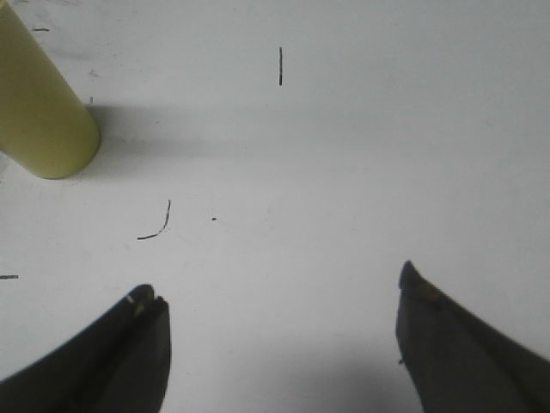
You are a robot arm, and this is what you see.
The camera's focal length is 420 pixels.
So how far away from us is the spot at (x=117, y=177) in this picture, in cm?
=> 32.8
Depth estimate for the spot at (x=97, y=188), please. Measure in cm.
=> 32.5
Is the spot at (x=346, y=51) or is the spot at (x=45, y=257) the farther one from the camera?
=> spot at (x=346, y=51)
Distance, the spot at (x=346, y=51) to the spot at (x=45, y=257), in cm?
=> 29.4
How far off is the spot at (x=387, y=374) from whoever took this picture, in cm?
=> 28.5
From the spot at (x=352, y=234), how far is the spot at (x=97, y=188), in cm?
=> 19.7
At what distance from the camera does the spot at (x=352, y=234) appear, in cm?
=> 31.7
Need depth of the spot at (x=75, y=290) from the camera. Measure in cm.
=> 29.8
